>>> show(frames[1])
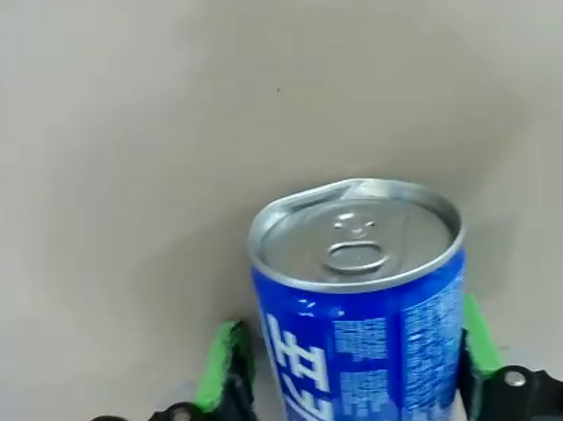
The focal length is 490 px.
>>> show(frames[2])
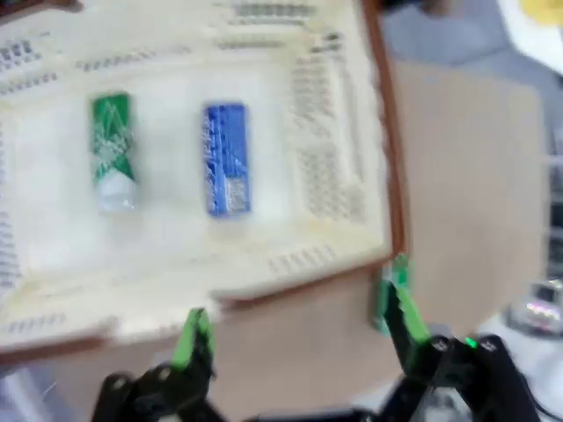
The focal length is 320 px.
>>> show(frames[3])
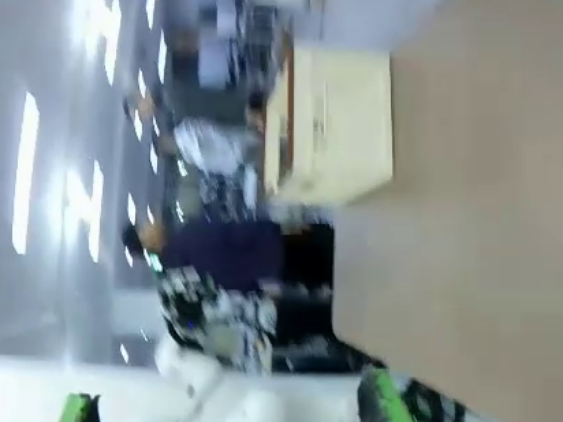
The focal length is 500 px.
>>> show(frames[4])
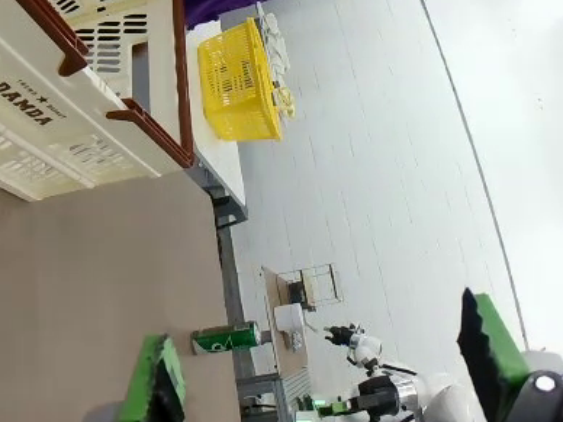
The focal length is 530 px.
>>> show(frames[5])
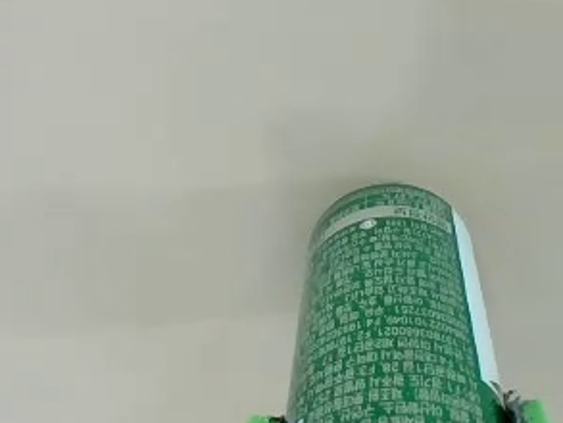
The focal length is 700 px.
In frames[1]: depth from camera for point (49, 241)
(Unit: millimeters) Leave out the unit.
129
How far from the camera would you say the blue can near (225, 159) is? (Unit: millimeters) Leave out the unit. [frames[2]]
362
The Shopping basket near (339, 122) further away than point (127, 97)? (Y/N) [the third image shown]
N.
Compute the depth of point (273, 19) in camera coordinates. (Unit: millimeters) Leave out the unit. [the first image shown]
115
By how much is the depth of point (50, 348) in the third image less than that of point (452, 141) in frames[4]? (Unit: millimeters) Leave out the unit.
604
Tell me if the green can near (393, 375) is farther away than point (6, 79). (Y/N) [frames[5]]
N.
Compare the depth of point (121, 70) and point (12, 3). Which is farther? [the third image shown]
point (121, 70)
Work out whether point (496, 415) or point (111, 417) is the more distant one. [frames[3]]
point (111, 417)
